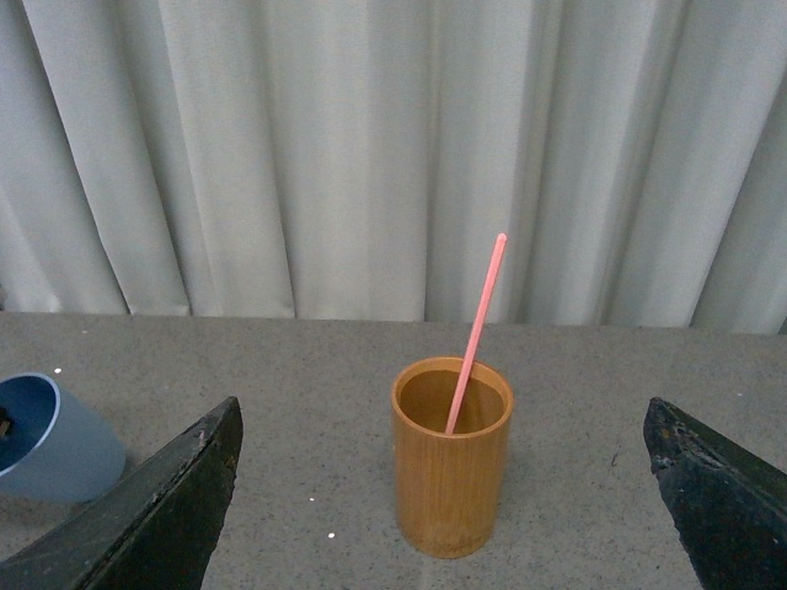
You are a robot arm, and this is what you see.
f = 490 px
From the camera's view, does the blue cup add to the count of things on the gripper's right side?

No

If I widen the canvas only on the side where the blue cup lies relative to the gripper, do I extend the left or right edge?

Left

